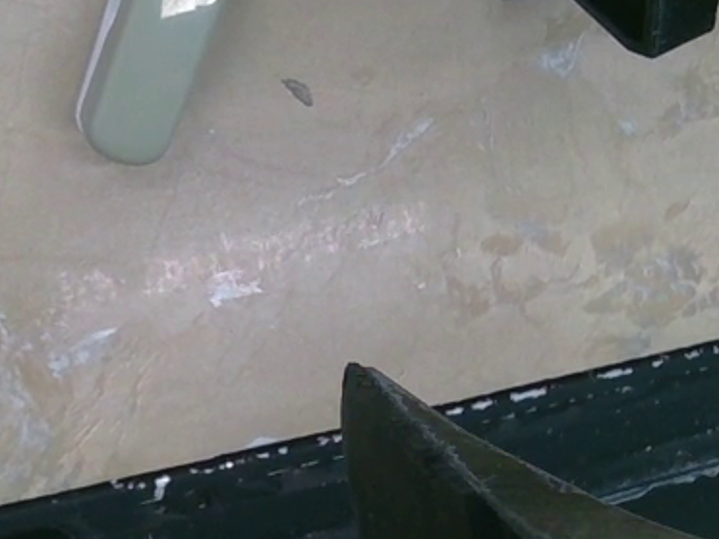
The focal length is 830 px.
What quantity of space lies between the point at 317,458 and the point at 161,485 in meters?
0.067

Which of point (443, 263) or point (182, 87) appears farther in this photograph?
point (443, 263)

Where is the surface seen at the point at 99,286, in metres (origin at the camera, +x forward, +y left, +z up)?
(0.294, 0.095, -0.007)

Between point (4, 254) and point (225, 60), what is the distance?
0.344ft

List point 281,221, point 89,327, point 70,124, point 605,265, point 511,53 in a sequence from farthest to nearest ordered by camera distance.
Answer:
point 605,265
point 511,53
point 281,221
point 89,327
point 70,124

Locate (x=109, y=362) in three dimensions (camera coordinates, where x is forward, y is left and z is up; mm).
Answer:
(303, 94, -35)

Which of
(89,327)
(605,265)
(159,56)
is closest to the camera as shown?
(159,56)

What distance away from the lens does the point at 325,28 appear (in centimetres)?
30.8

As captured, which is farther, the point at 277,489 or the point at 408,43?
the point at 277,489

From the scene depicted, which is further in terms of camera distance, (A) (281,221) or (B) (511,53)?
(B) (511,53)

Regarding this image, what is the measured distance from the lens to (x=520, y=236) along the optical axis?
14.56 inches

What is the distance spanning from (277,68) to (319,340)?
4.32 inches

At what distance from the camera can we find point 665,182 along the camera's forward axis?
39.6cm

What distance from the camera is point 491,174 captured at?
356mm

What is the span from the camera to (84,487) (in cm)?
31.1

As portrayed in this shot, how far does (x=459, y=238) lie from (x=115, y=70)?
6.67 inches

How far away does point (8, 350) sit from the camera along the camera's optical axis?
28.5 cm

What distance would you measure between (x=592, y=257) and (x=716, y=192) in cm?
6.8

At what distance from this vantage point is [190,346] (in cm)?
31.6

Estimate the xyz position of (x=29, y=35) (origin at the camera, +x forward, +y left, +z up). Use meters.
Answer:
(0.262, 0.110, 0.079)

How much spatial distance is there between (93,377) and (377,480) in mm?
203

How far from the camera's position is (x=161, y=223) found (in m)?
0.298

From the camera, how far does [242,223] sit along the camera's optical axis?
313 millimetres
